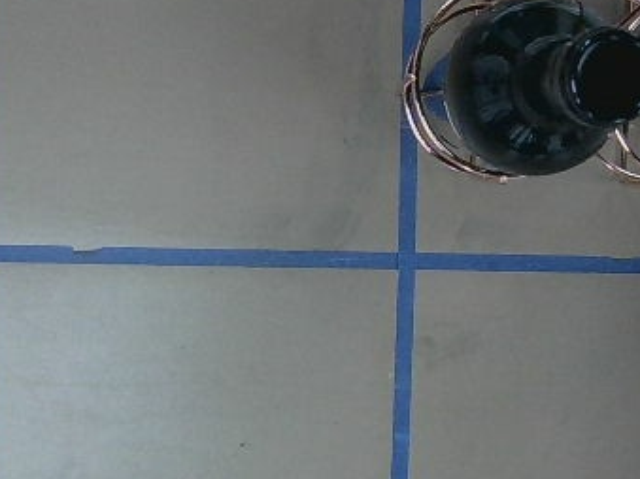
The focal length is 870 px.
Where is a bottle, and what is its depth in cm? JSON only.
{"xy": [544, 78], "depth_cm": 27.2}
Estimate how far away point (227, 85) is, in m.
0.492
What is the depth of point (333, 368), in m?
0.507
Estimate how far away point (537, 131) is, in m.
0.321
